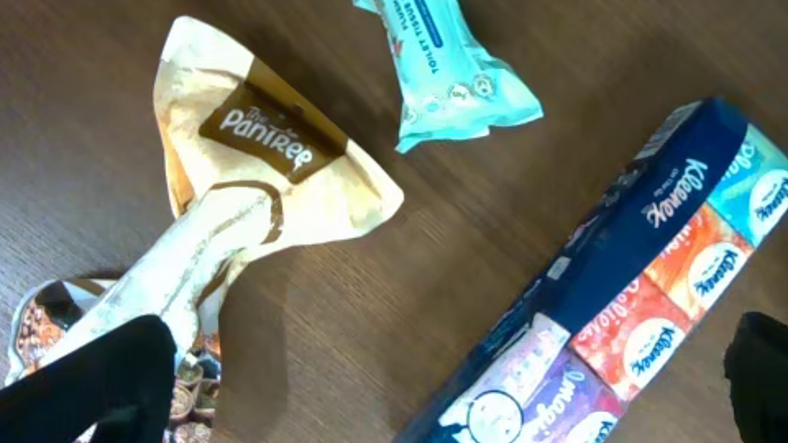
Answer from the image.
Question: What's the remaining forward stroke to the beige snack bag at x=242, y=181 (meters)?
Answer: 0.159 meters

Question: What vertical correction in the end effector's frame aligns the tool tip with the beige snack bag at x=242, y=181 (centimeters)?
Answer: down: 5.4 centimeters

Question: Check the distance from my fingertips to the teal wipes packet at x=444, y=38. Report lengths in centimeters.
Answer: 21.0 centimeters

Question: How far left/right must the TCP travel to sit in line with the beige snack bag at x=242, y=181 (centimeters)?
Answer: left: 11.3 centimeters

